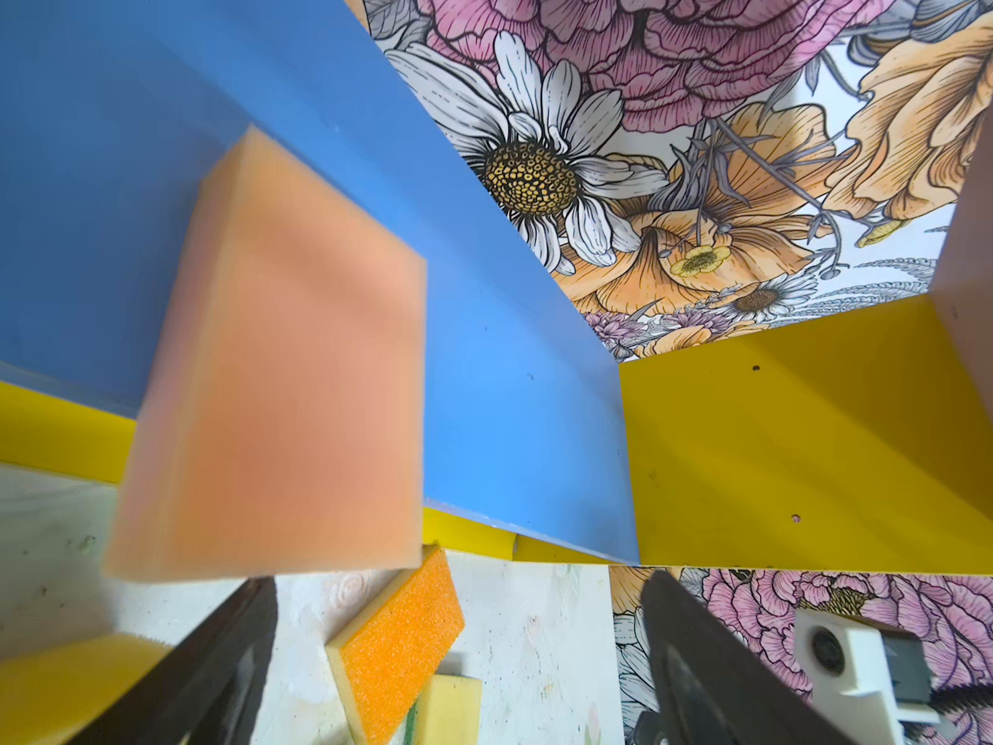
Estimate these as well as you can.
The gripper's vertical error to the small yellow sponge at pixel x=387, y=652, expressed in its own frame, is 22 cm down.
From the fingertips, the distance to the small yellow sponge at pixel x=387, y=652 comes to 25 cm.
